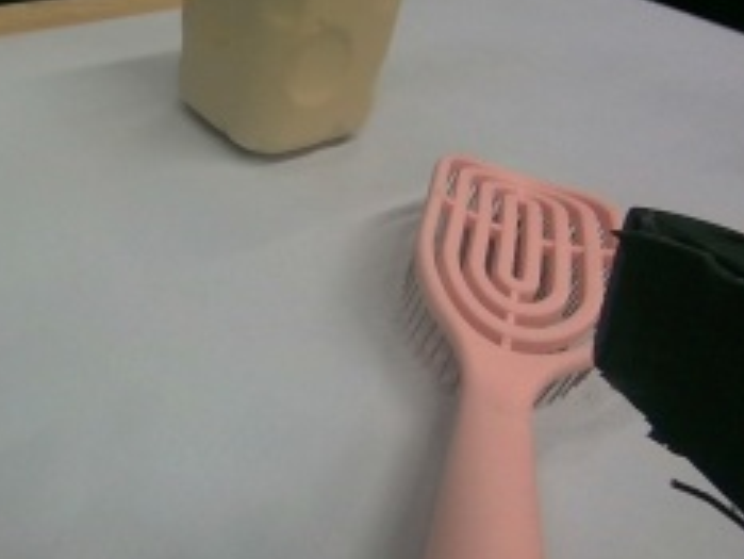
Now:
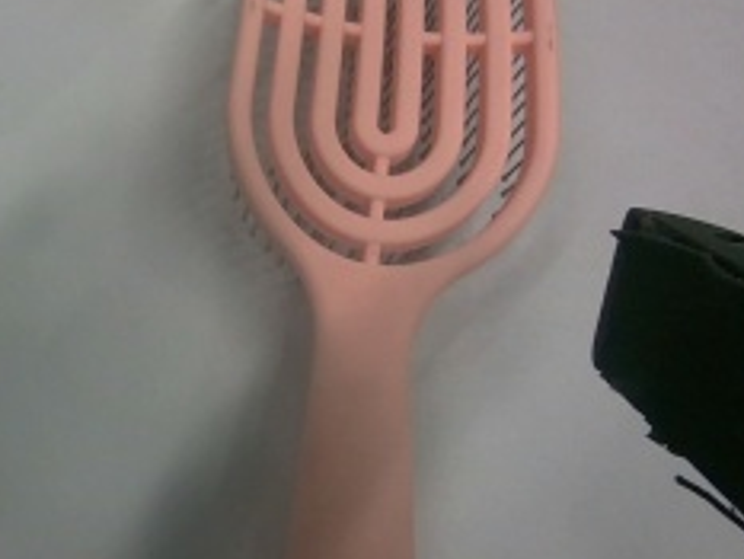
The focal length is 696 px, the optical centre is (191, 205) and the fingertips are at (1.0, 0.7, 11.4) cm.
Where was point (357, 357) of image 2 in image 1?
[495, 394]
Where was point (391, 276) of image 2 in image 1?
[518, 358]
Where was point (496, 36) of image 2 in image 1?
[590, 250]
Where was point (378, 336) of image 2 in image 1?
[509, 392]
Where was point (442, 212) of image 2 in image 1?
[553, 330]
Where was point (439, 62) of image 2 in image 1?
[552, 255]
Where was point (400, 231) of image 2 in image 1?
[525, 333]
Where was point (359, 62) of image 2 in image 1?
[500, 244]
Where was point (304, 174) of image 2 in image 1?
[465, 288]
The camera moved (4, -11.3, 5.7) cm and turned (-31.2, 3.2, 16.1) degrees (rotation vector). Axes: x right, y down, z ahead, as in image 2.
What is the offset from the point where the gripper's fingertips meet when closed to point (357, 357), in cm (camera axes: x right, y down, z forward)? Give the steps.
Match in image 1: (495, 394)
Lens distortion: small
With the camera's turn undone = (495, 394) rotated by (31.2, -3.2, -16.1) degrees = (445, -79)
Parallax in y = -79 − 357 = -436 px
Pixels from centre = -79 − 205 = -284 px
Depth = (focal length × move down − pixels from centre × move ahead) / parallax = (696 × (-11.3) − (-284) × 5.7) / (-436) = (-7864.8 − (-1618.8)) / (-436) = -6246 / (-436) = 14.3 cm
Right of the camera = (x − centre x) × depth / focal length = (357 − 191) × 14.3 / 696 = 3.4 cm
Down from the camera = (y − centre y) × depth / focal length = (357 − 205) × 14.3 / 696 = 3.1 cm
Offset = (right, down, depth) − fingertips = (3.4, 3.1, 14.3) − (1.0, 0.7, 11.4) = (2.4, 2.4, 2.9) cm
Between the fingers? no
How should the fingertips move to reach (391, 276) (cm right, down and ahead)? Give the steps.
Match in image 1: (518, 358)
Lens distortion: small
With the camera's turn undone = (518, 358) rotated by (31.2, -3.2, -16.1) degrees = (466, -125)
Parallax in y = -125 − 276 = -401 px
Pixels from centre = -125 − 205 = -330 px
Depth = (focal length × move down − pixels from centre × move ahead) / parallax = (696 × (-11.3) − (-330) × 5.7) / (-401) = (-7864.8 − (-1881)) / (-401) = -5983.8 / (-401) = 14.9 cm
Right of the camera = (x − centre x) × depth / focal length = (391 − 191) × 14.9 / 696 = 4.3 cm
Down from the camera = (y − centre y) × depth / focal length = (276 − 205) × 14.9 / 696 = 1.5 cm
Offset = (right, down, depth) − fingertips = (4.3, 1.5, 14.9) − (1.0, 0.7, 11.4) = (3.3, 0.8, 3.5) cm
Between the fingers? no
